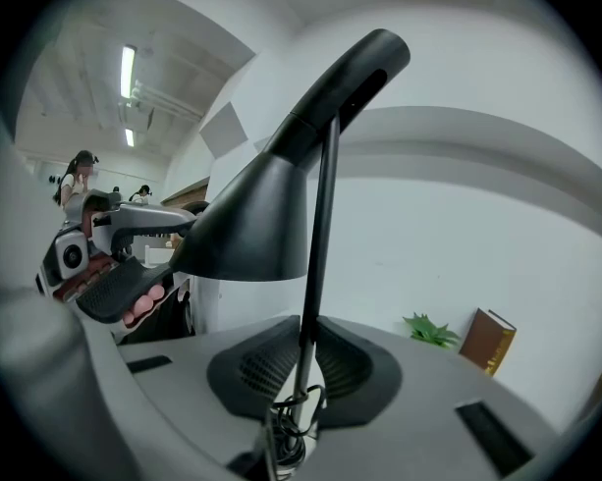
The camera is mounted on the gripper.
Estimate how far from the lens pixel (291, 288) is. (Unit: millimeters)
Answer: Around 601 millimeters.
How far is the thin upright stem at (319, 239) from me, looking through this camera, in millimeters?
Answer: Its depth is about 99 millimeters.
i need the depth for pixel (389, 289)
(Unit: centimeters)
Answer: I'd say 39.3 centimeters.
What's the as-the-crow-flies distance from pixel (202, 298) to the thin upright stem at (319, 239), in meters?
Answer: About 0.888 meters apart.
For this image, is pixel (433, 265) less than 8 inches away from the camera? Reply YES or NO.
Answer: NO.
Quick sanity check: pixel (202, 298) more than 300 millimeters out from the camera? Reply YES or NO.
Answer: YES.
